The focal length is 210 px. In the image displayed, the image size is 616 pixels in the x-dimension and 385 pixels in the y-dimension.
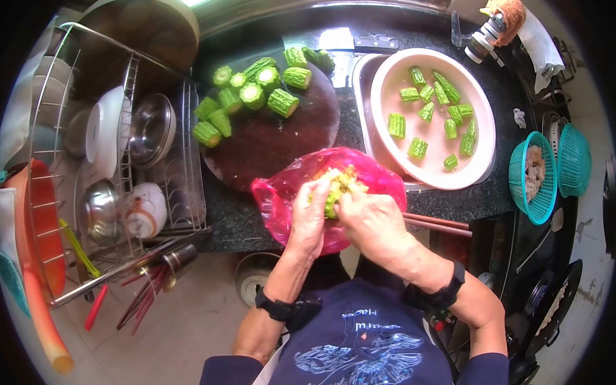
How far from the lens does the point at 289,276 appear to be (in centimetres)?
28.2

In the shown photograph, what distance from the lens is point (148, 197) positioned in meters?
0.369

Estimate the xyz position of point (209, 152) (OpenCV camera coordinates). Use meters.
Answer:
(-0.217, -0.091, 0.416)

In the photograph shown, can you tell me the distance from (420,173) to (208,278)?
0.913 metres

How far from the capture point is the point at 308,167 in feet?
1.261

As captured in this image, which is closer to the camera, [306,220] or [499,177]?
[306,220]

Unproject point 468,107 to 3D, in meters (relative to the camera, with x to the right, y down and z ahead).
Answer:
(0.445, -0.249, 0.409)

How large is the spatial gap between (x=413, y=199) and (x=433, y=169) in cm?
12.5

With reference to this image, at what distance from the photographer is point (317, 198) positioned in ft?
0.992

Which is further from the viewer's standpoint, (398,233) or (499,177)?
(499,177)

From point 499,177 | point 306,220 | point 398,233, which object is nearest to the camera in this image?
point 398,233

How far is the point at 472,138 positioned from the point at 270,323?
25.44 inches

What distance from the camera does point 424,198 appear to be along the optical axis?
0.413m

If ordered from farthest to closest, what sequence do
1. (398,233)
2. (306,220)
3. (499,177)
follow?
(499,177) > (306,220) > (398,233)

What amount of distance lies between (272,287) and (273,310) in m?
0.038

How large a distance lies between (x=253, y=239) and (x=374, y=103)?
16.12 inches

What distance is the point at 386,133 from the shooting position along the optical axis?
1.364 ft

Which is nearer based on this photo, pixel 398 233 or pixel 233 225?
pixel 398 233

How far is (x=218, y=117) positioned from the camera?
376 millimetres

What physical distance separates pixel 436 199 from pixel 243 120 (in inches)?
18.14

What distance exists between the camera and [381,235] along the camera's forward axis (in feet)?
0.798

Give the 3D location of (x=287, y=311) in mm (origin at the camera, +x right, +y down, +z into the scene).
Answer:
(-31, 185, 282)

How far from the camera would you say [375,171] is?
1.170ft
